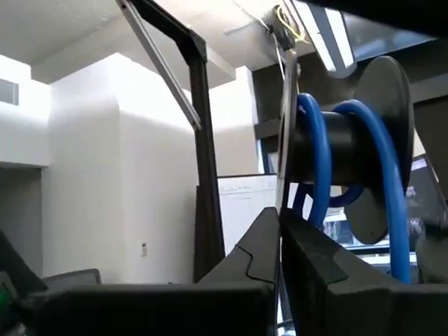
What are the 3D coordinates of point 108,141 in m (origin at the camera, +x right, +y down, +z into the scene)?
(-1.081, -0.249, 2.928)

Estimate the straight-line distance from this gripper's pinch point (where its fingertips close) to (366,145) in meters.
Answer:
0.045

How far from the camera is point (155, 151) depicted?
10.335ft

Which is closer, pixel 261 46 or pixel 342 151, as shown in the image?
pixel 342 151

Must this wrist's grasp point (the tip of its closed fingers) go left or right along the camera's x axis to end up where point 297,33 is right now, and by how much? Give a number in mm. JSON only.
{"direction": "right", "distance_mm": 673}

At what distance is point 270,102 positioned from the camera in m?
3.698

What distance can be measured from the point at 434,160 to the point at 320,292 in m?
3.400

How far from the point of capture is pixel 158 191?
309.2 cm

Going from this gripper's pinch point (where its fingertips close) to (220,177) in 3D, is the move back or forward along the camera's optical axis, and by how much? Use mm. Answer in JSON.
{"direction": "forward", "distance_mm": 2826}

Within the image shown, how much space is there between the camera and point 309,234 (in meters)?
0.078

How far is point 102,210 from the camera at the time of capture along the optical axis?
2.852 m

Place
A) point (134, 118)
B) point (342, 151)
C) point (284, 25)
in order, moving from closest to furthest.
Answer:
point (342, 151), point (284, 25), point (134, 118)

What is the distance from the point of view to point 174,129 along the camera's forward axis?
11.102ft

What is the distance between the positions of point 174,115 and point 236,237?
1.517 meters

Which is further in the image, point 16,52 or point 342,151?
point 16,52

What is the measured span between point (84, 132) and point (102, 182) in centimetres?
57.0

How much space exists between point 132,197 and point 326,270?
2938 millimetres

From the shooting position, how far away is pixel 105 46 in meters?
3.021

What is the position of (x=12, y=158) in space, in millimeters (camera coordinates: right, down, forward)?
(-1954, -91, 2962)

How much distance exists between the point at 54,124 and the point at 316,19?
285.9cm

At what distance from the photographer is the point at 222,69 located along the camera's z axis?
11.543 ft

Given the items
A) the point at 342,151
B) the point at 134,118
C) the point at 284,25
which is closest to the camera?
the point at 342,151

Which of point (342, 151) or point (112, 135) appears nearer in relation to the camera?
point (342, 151)

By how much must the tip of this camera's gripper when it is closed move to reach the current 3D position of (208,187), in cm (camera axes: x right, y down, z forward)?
(-5.4, 2.5, 58.8)

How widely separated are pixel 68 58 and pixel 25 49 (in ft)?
1.153

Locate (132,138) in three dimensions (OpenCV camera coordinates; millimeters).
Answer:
(-872, -281, 2973)

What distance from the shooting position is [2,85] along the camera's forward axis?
2.970 meters
